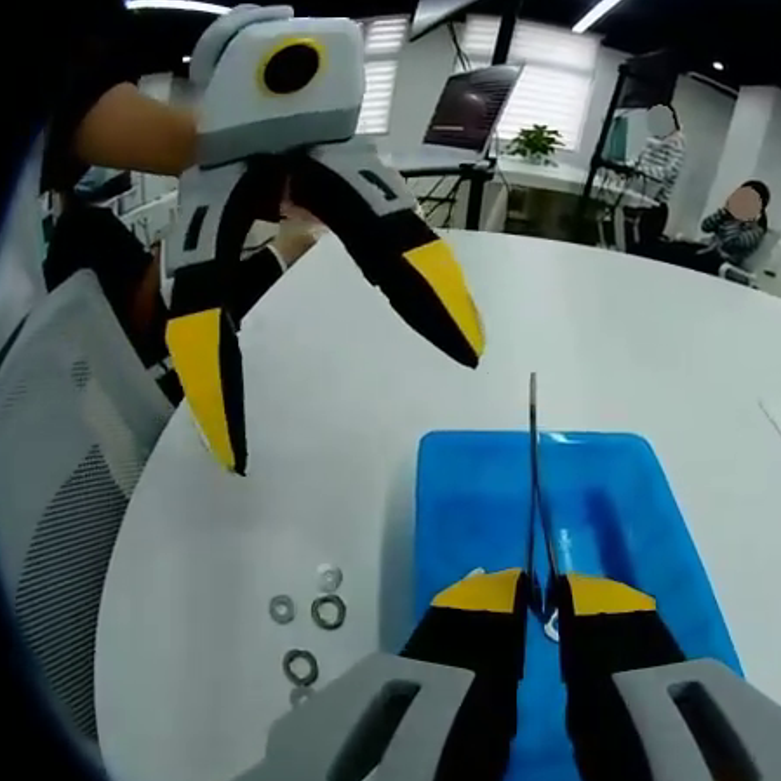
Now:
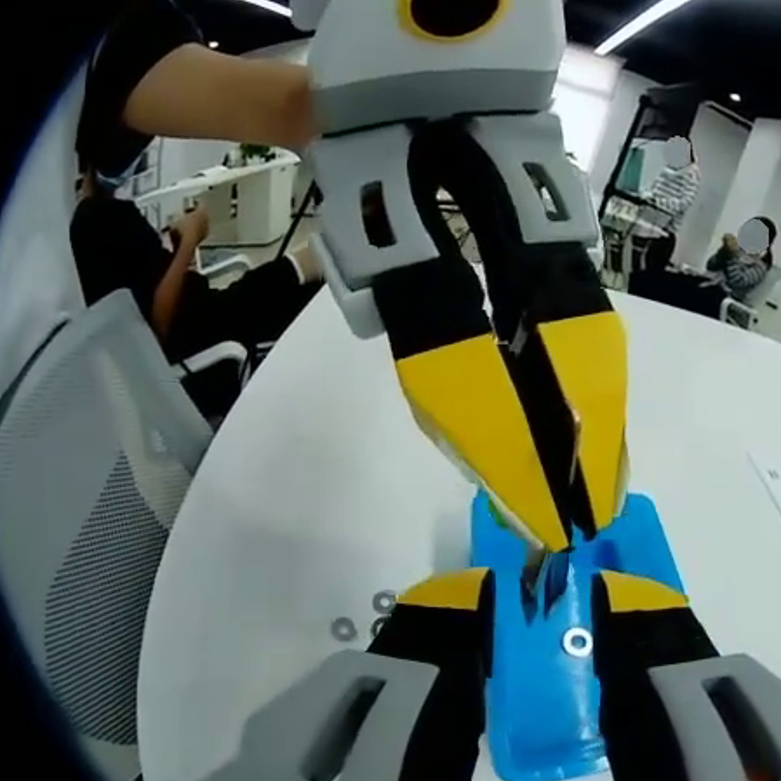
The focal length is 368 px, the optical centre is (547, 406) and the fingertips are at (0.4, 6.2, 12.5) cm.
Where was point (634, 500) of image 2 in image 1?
[627, 440]
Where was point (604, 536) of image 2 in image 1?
[591, 482]
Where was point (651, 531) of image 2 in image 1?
[651, 477]
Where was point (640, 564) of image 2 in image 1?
[643, 515]
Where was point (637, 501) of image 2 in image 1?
[631, 442]
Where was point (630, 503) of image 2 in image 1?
[622, 443]
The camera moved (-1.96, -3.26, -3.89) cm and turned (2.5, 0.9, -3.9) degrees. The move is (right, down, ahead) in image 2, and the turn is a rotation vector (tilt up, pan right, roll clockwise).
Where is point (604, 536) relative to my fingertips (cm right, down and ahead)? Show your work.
In image 1: (591, 482)
Lens distortion: too large to triangulate
Depth by eye: about 26.3 cm
Right of the camera: about 4.3 cm
Down from the camera: about 9.8 cm
From the fingertips = (right, down, depth) - fingertips = (4.3, 9.8, 26.3) - (0.4, 6.2, 12.5) = (3.9, 3.6, 13.8) cm
Between the fingers? no
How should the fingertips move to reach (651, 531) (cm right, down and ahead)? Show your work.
In image 1: (651, 477)
Lens distortion: too large to triangulate
Depth by eye: about 22.9 cm
Right of the camera: about 7.0 cm
Down from the camera: about 8.3 cm
From the fingertips = (right, down, depth) - fingertips = (7.0, 8.3, 22.9) - (0.4, 6.2, 12.5) = (6.6, 2.1, 10.4) cm
Between the fingers? no
